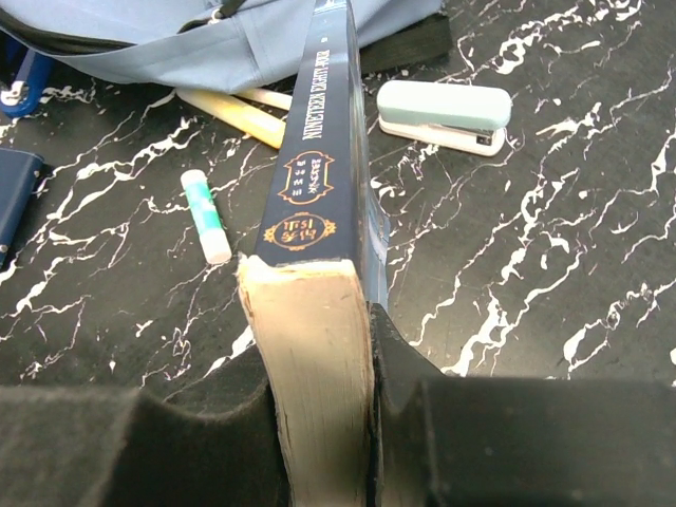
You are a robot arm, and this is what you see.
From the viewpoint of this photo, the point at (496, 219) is 36 cm away.
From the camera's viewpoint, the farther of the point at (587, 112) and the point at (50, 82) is the point at (50, 82).
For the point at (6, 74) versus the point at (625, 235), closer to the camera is the point at (625, 235).
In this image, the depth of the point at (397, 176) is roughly 38 cm.
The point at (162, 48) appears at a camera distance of 36 cm.
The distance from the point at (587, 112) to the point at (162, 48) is 35 cm.
